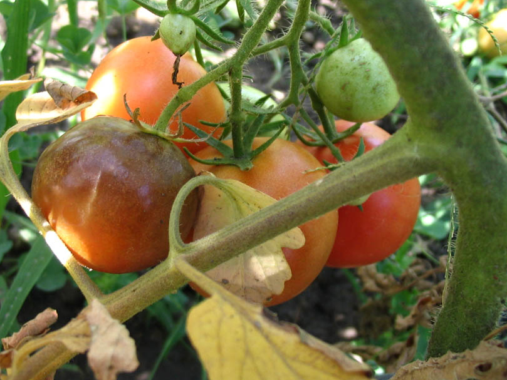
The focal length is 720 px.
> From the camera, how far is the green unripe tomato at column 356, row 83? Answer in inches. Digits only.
11.9
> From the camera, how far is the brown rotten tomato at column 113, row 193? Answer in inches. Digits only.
10.2
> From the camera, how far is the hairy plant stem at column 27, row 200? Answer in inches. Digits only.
10.2
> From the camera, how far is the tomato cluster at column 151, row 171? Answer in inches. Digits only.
10.4
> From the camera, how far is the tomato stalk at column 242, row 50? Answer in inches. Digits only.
10.7
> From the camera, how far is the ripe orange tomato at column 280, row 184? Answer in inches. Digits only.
11.5
